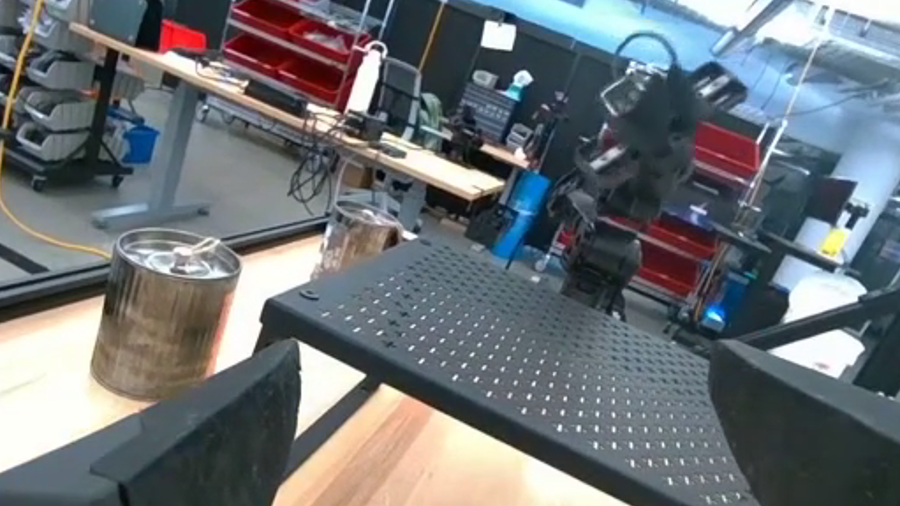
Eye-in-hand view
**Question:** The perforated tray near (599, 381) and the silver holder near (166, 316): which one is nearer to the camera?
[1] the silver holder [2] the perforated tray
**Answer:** 2

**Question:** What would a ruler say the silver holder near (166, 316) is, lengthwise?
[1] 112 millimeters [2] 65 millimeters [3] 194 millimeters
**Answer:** 1

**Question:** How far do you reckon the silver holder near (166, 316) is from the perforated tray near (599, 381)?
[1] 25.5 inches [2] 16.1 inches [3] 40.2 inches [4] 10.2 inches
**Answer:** 4

